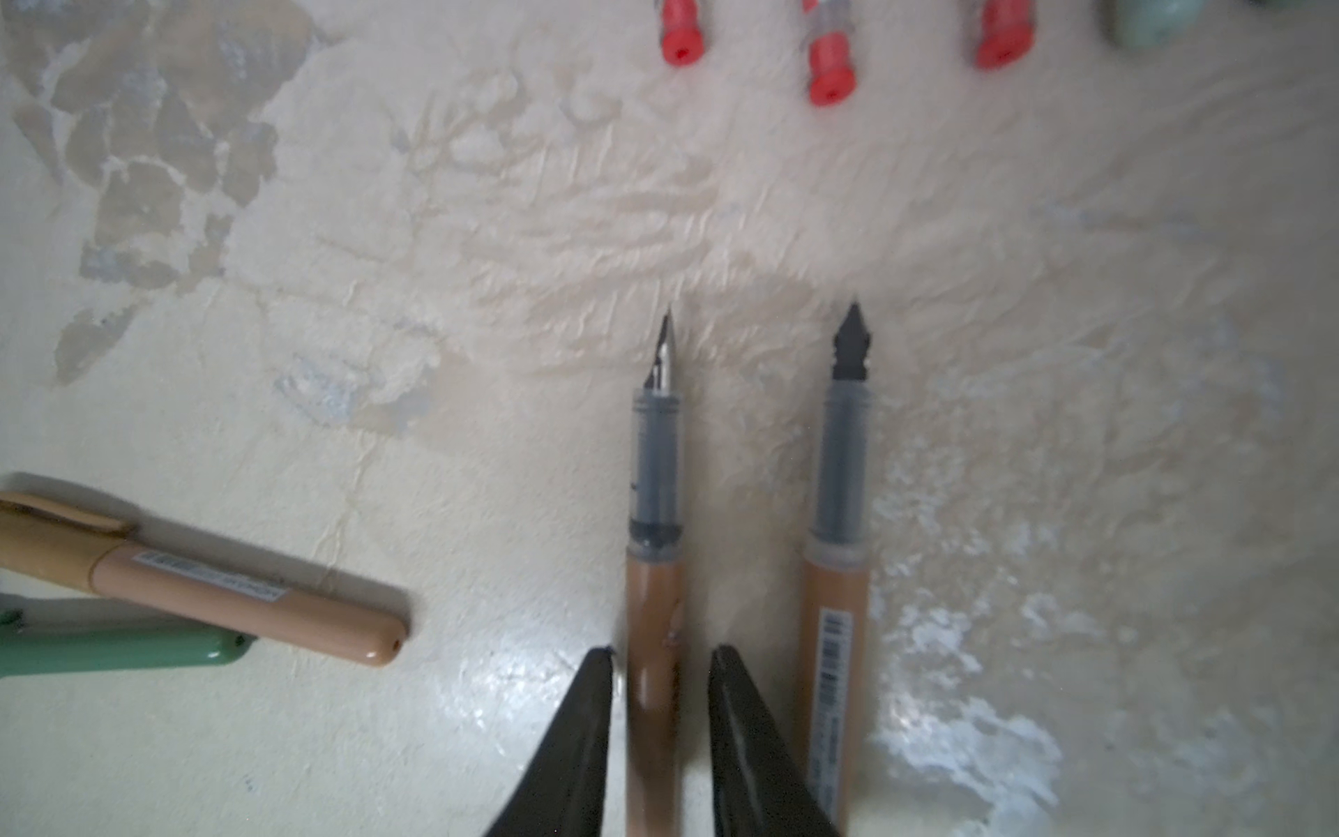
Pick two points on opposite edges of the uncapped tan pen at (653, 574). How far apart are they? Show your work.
Real span ≈ 1.1 cm
Opposite edges: (626, 574), (683, 576)
Span in the image = √((683 - 626)² + (576 - 574)²) = 57 px
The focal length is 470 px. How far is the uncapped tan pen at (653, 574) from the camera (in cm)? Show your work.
Distance = focal length × real span / span in the image = 470 × 1.1 / 57 = 9.1 cm
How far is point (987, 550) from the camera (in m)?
0.088
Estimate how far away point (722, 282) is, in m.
0.095
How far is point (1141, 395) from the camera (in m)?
0.082
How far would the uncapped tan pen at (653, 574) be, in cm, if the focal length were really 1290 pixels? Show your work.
Distance = focal length × real span / span in the image = 1290 × 1.1 / 57 = 24.9 cm
